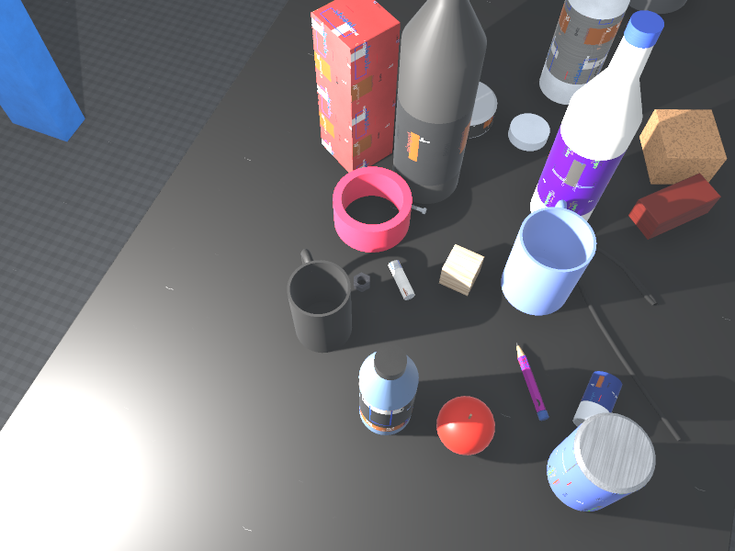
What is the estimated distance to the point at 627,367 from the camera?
752 millimetres

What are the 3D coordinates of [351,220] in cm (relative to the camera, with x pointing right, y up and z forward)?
(-1.9, 6.6, 79.2)

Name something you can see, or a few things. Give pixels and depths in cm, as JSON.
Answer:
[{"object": "pencil", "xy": [532, 385], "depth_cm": 73.6}, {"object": "battery", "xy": [401, 280], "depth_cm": 79.3}]

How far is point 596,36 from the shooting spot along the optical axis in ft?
2.74

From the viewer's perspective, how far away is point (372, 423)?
693 millimetres

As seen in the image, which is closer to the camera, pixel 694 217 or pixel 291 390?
pixel 291 390

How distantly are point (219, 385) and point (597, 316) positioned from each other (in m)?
0.45

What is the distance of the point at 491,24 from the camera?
3.352ft

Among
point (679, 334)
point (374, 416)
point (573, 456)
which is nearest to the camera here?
point (573, 456)

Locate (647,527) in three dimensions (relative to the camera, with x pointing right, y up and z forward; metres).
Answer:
(0.286, -0.258, 0.675)

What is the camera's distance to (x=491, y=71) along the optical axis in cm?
97.5

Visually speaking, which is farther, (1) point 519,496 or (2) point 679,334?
(2) point 679,334

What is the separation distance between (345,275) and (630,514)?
38.5 centimetres

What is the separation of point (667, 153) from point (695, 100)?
0.18 meters

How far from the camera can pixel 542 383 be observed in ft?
2.45

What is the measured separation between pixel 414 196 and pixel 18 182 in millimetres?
1286

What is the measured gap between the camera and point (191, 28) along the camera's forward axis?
1.97 meters

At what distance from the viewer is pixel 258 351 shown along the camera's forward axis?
0.76 m
